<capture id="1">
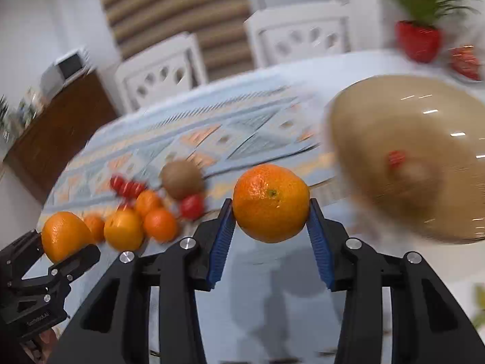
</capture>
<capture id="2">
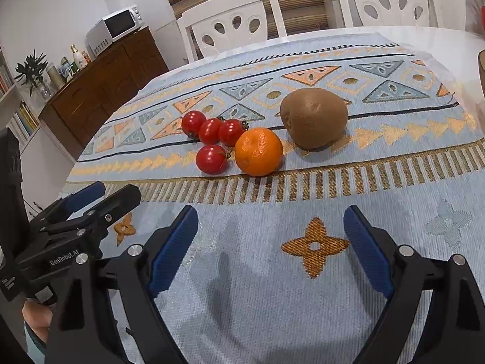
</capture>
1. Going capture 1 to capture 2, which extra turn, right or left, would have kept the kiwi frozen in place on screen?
right
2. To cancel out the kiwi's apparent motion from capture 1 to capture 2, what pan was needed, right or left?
right
